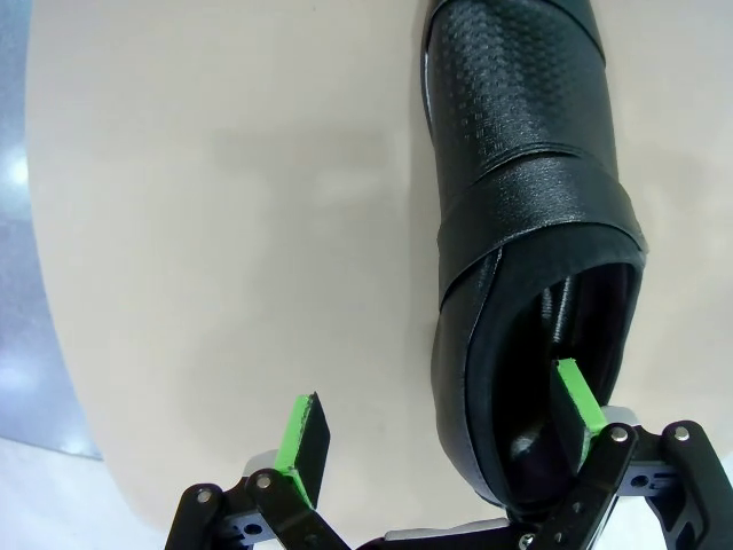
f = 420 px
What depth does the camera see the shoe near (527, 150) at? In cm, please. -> 11.2cm
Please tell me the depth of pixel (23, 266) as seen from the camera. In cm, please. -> 107.3cm
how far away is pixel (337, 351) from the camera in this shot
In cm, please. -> 21.6cm
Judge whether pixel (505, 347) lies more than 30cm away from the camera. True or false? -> false
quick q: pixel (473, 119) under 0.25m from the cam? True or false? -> true
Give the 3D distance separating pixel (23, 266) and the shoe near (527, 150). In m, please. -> 1.557m
